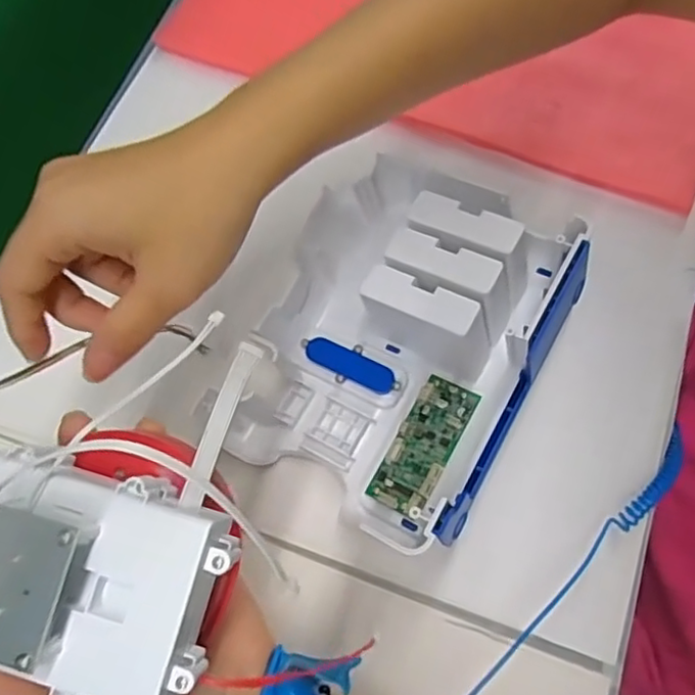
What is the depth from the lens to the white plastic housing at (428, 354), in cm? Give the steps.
Edges: (574, 220), (407, 553)
Real span across the view: about 19.1 cm
Span in pixels = sqrt((574 - 407)^2 + (553 - 220)^2) = 373 px
Focal length: about 640 px
Distance = focal length * real span / span in pixels = 640 * 19.1 / 373 = 32.8 cm
